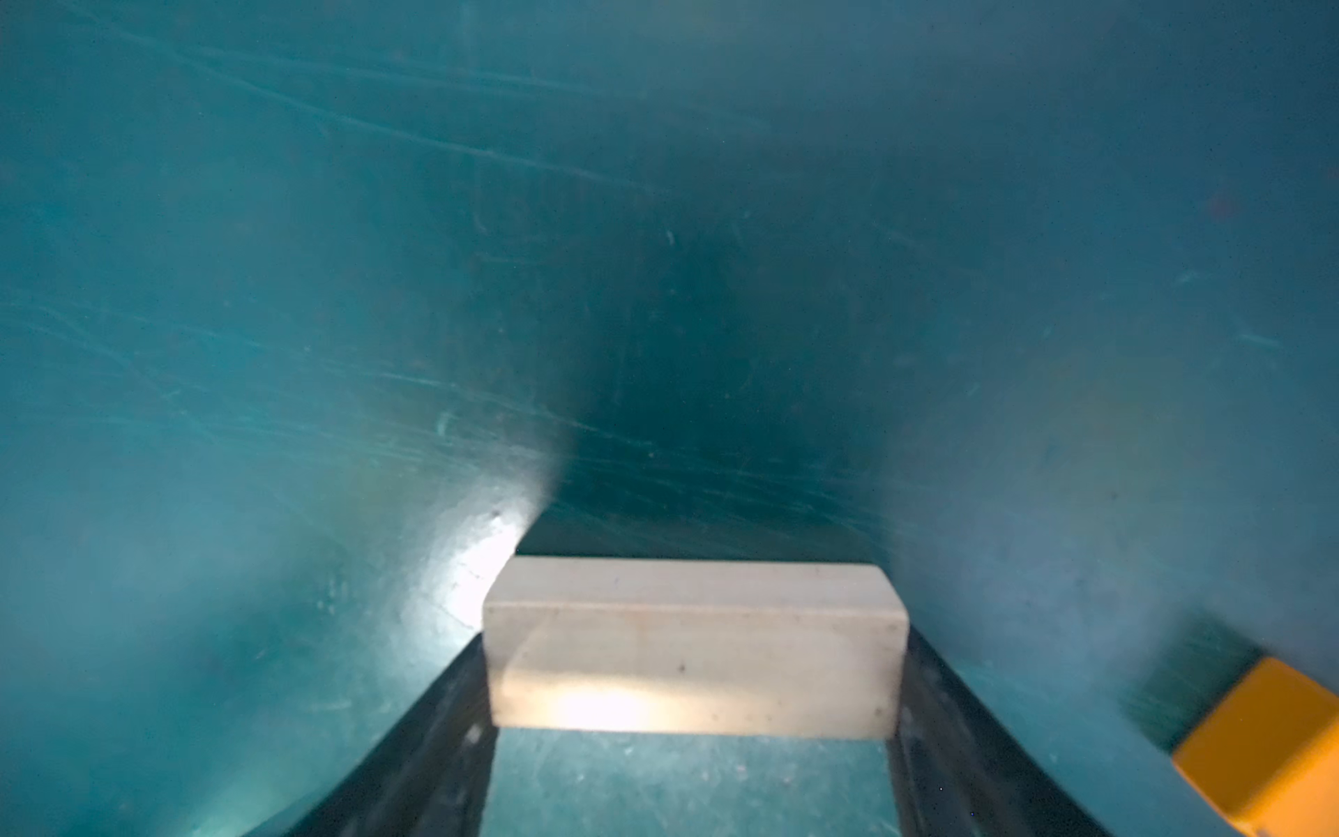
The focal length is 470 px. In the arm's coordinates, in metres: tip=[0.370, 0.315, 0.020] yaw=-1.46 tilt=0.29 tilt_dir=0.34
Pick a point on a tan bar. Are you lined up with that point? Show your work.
Tan bar: pixel (696, 653)
Going straight down, the gripper lands at: (670, 652)
Error right in the picture ≈ 0.005 m
Error up in the picture ≈ 0.009 m
Picture right, in the arm's axes = (cos(yaw), sin(yaw)) = (cos(-1.46), sin(-1.46)) = (0.111, -0.994)
Picture up, in the arm's axes = (-sin(yaw), cos(yaw)) = (0.994, 0.111)
Move = error right * picture right + error up * picture up = 0.005 * (0.111, -0.994) + 0.009 * (0.994, 0.111) = (0.010, -0.004) m
Target = tip + move = (0.370, 0.315) + (0.010, -0.004) = (0.380, 0.311) m
Distance to move = sqrt(0.010^2 + (-0.004)^2) = 0.011 m
Lined up (within 0.02 m)? 0.011 < 0.02, so yes
